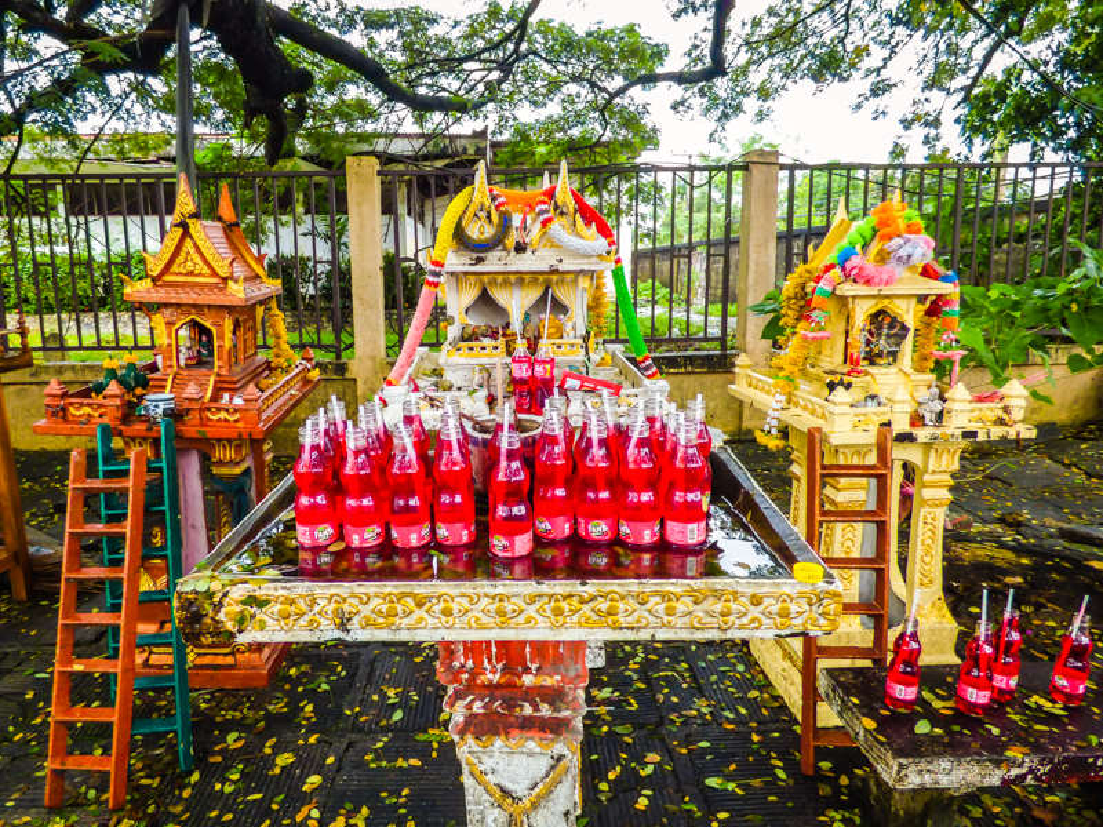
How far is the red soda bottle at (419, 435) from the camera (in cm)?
237.7
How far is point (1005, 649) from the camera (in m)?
2.74
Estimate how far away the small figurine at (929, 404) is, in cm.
352.7
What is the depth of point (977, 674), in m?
2.69
